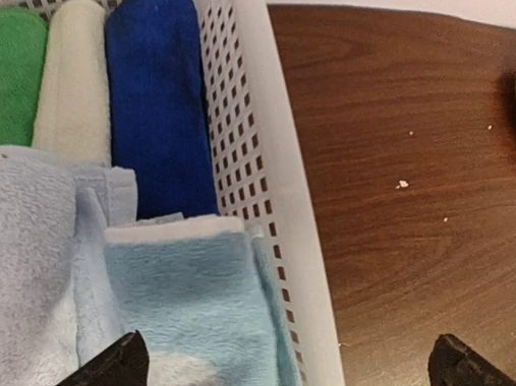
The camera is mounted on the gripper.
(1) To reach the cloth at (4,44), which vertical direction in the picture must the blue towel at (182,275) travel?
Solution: up
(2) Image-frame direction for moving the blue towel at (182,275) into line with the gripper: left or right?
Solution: right
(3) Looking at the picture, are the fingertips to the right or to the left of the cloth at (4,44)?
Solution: right
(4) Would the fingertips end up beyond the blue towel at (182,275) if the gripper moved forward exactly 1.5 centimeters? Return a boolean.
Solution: false
